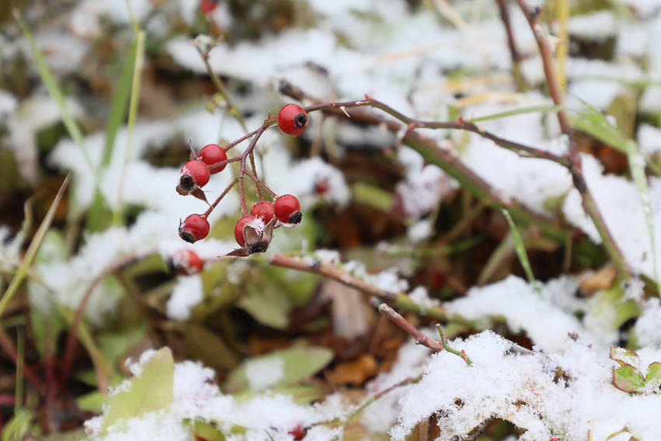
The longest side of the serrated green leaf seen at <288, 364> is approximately 0.044 m.
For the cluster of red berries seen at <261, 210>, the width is 0.035 m.
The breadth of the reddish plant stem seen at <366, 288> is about 0.004 m.
